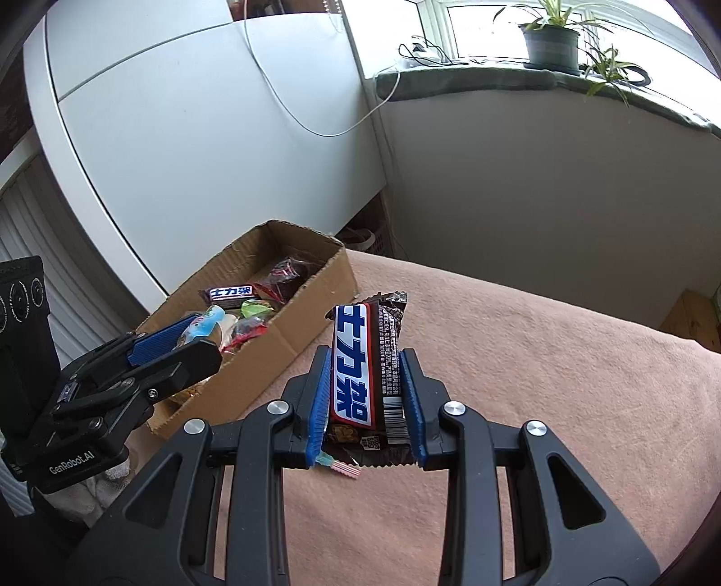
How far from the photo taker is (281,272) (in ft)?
0.989

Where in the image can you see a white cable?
[322,135]

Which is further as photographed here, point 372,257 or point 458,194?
point 458,194

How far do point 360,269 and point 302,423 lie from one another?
10.39 inches

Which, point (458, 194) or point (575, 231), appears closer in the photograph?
point (575, 231)

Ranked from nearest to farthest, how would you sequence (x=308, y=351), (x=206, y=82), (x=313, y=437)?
(x=313, y=437), (x=308, y=351), (x=206, y=82)

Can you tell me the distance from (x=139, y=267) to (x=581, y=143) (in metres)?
0.810

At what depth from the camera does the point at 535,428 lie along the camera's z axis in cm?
6.3

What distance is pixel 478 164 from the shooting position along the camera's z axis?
57.0 centimetres

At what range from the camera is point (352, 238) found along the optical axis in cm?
81.8

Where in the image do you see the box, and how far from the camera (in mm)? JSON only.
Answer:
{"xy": [289, 343], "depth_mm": 245}

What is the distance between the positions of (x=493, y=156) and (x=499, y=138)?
0.050m

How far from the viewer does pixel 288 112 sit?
43.2 cm

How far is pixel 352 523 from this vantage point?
0.144 m

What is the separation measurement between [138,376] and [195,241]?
1.111 feet

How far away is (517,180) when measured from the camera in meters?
0.534

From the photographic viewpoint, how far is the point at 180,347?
105 millimetres

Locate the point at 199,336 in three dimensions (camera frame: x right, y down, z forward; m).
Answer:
(-0.077, 0.024, 0.113)

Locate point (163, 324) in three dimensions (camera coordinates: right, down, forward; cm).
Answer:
(-25.5, 5.1, 28.7)
